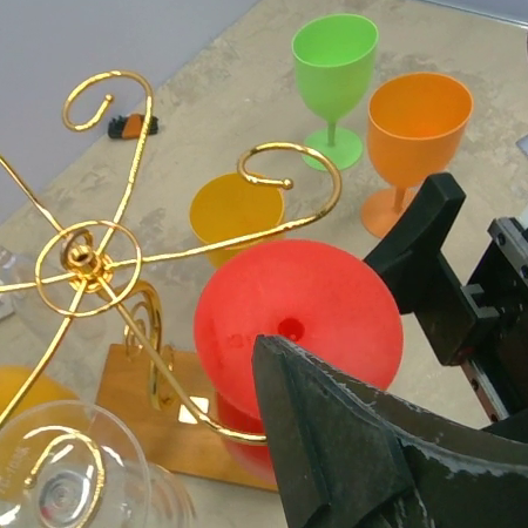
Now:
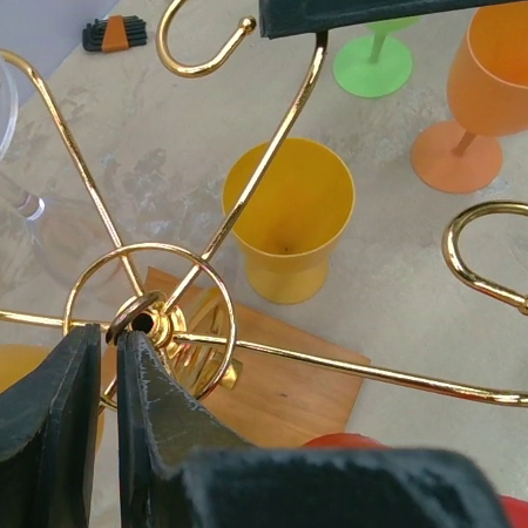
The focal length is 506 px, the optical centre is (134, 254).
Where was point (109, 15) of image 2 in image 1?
[130, 113]
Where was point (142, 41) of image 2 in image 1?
[154, 131]
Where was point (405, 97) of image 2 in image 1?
[356, 171]
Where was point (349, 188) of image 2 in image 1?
[281, 205]
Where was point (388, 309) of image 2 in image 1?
hidden
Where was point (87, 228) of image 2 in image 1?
hidden
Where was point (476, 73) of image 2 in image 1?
[376, 132]
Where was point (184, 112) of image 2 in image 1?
[183, 181]
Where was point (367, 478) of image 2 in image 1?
on the gripper
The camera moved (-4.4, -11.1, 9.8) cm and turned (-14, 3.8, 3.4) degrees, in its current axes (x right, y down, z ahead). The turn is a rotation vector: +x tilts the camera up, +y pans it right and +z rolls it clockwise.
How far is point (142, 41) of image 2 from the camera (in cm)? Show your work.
Same point in image 1: (154, 131)
Lens distortion: small
Without the rotation = (154, 131) rotated by (14, -3.8, -3.4) degrees = (109, -11)
Disparity in y = -11 − 41 = -52 px
Pixels from centre = -11 − 254 = -265 px
Depth = (focal length × move down − pixels from centre × move ahead) ÷ disparity = (506 × (-11.1) − (-265) × 9.8) ÷ (-52) = (-5616.6 − (-2597)) ÷ (-52) = -3019.6 ÷ (-52) = 58.1 cm
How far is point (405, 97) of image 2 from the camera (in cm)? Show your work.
Same point in image 1: (356, 171)
Lens distortion: small
Without the rotation = (356, 171) rotated by (14, -3.8, -3.4) degrees = (323, 27)
Disparity in x = 323 − 405 = -82 px
Pixels from centre = 323 − 134 = 189 px
Depth = (focal length × move right − pixels from centre × move ahead) ÷ disparity = (506 × (-4.4) − 189 × 9.8) ÷ (-82) = (-2226.4 − 1852.2) ÷ (-82) = -4078.6 ÷ (-82) = 49.7 cm
